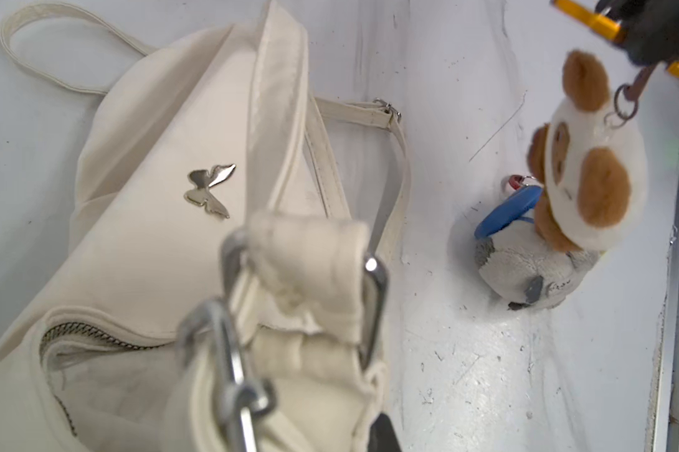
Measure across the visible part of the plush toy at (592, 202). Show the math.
Physical size ≈ 4.2 cm
Edge pixels: (531, 170), (632, 224)
Size in the image = √((632 − 531)² + (224 − 170)²) = 115 px
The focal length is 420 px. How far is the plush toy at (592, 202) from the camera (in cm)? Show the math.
Distance = focal length × physical size ÷ size in the image = 420 × 4.2 ÷ 115 = 15.3 cm
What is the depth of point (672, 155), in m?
0.362
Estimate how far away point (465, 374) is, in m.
0.258
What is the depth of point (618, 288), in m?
0.301
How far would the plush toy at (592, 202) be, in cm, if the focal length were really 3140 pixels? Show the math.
Distance = focal length × physical size ÷ size in the image = 3140 × 4.2 ÷ 115 = 114.7 cm
